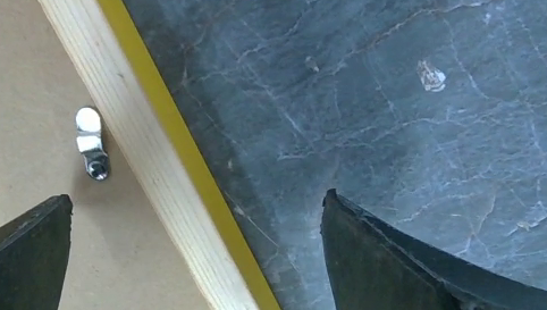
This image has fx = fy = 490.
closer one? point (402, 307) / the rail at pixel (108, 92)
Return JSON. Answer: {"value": "point (402, 307)"}
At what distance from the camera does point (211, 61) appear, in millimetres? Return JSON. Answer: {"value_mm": 146}
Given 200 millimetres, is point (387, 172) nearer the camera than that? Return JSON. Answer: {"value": true}
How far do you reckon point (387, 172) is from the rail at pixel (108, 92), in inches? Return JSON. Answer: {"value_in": 3.5}
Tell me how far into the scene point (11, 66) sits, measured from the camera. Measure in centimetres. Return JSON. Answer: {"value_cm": 14.5}
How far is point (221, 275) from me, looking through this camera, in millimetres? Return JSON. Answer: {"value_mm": 152}
